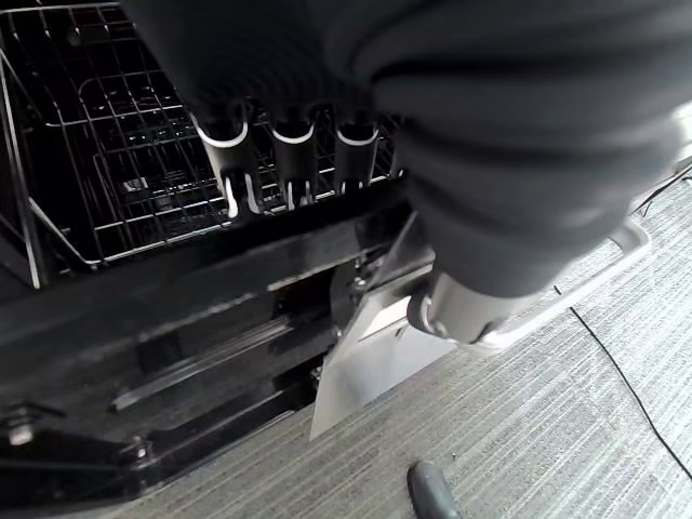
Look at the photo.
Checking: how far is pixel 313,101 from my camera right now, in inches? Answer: 3.2
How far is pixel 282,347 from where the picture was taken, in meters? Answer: 0.158
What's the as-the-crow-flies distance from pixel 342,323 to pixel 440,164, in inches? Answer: 4.1
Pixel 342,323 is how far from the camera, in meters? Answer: 0.155
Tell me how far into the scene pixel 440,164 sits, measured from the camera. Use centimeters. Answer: 6.0
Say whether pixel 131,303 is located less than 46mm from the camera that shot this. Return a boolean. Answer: False
